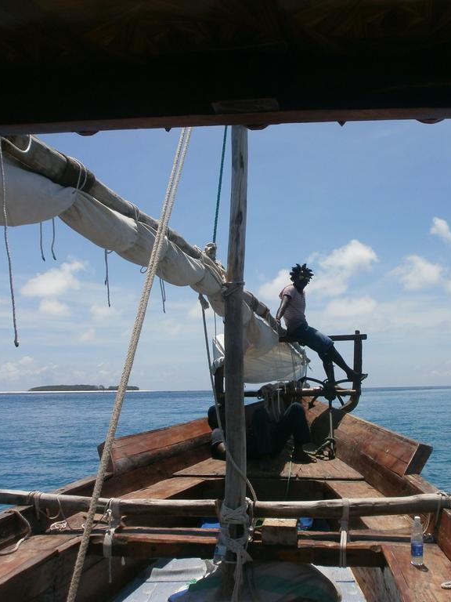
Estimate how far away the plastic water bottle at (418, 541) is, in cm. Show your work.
Endpoints: (417, 515), (417, 566)
Real span ~ 31.6 cm
Apparent span = 566 - 515 = 51 px
Focal length ~ 490 px
Distance = focal length * real span / apparent span = 490 * 31.6 / 51 = 303.6 cm
